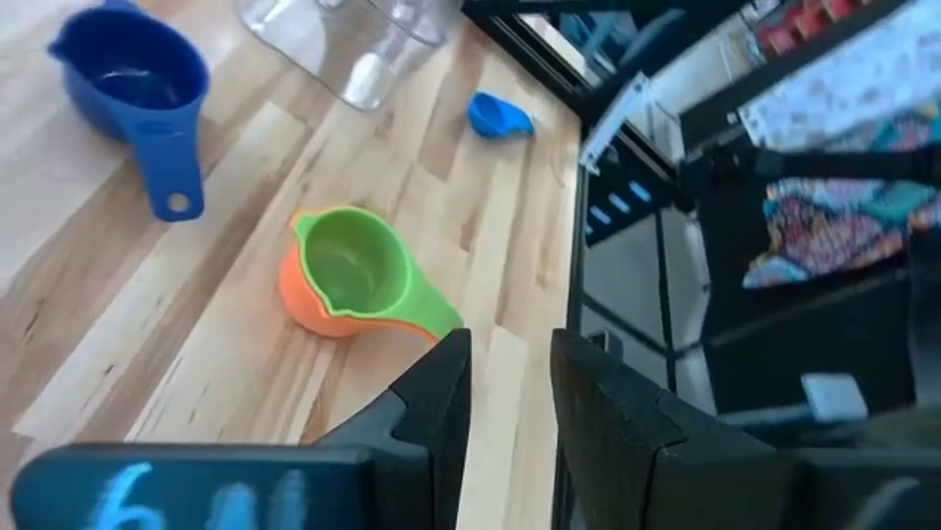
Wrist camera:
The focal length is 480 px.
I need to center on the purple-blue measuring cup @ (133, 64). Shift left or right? Easy: left.
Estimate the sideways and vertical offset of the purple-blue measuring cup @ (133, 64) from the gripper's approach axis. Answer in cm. It's 24.4 centimeters to the left and 7.7 centimeters up.
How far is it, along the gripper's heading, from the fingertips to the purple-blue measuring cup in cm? That'd be 25.3 centimeters.
